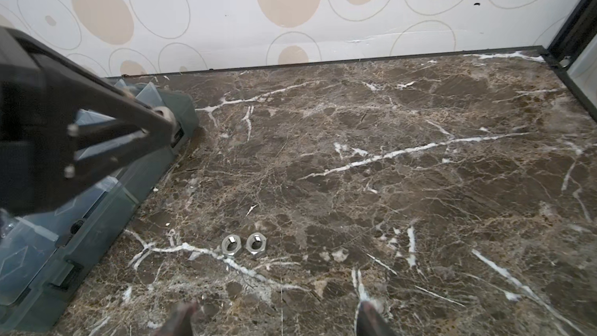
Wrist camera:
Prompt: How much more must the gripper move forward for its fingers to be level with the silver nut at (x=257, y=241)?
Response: Around 163 millimetres forward.

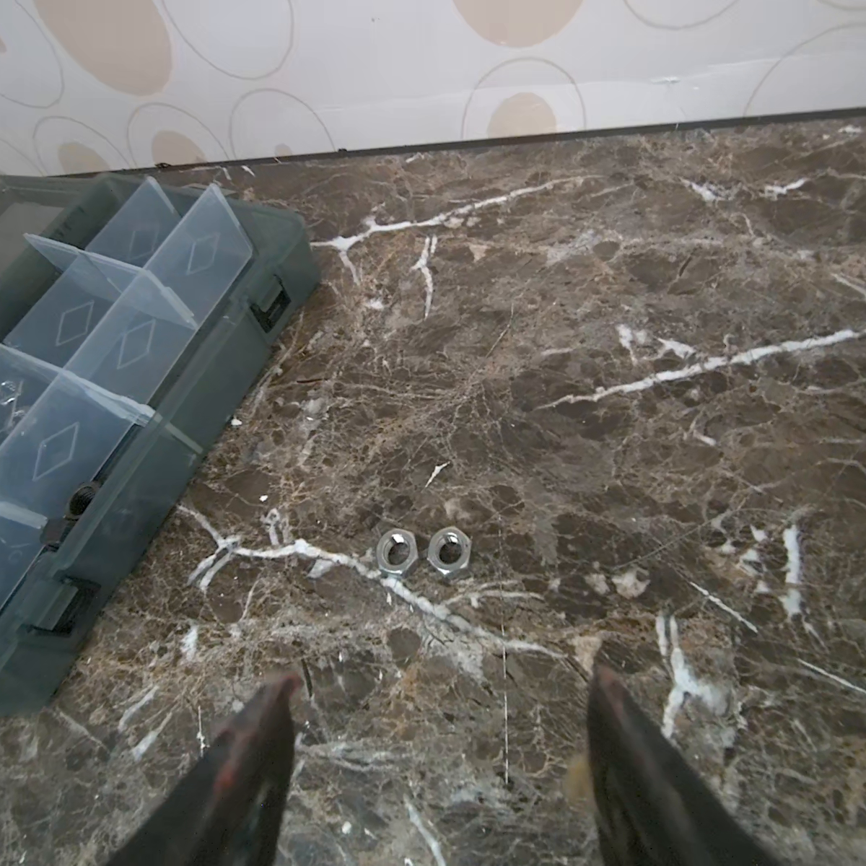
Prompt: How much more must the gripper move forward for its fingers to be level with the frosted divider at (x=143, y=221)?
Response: Around 309 millimetres forward.

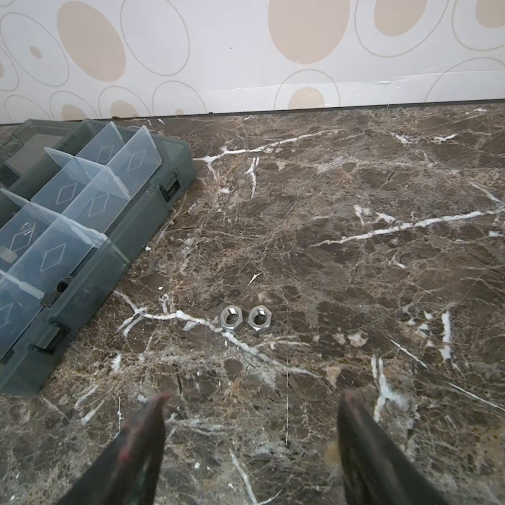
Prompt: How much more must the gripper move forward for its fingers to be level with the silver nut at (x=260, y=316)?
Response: Around 152 millimetres forward.

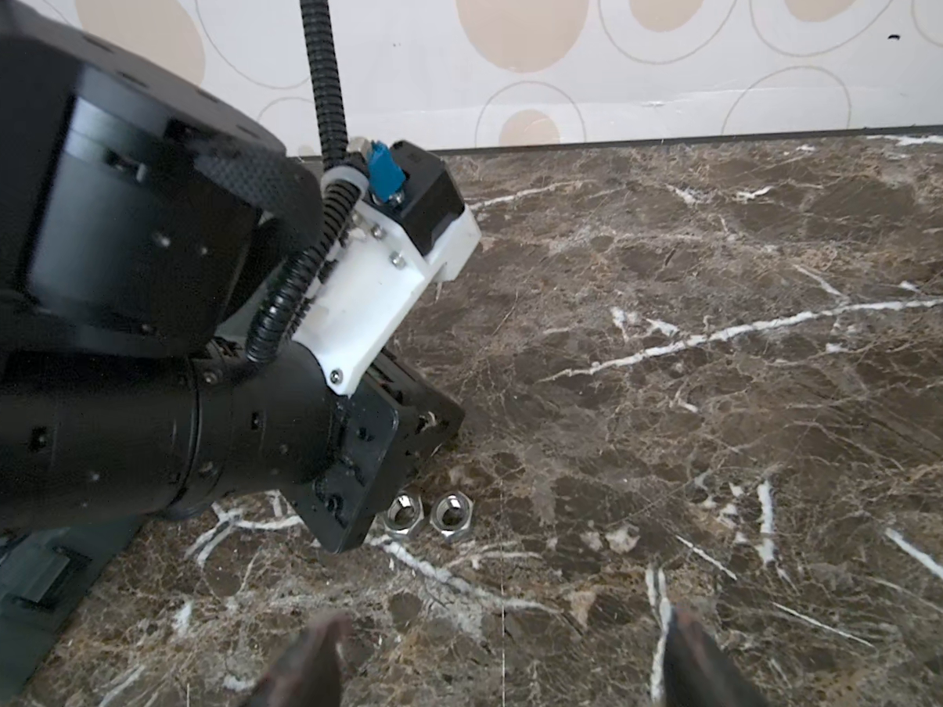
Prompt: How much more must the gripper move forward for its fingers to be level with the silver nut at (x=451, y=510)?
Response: Around 152 millimetres forward.

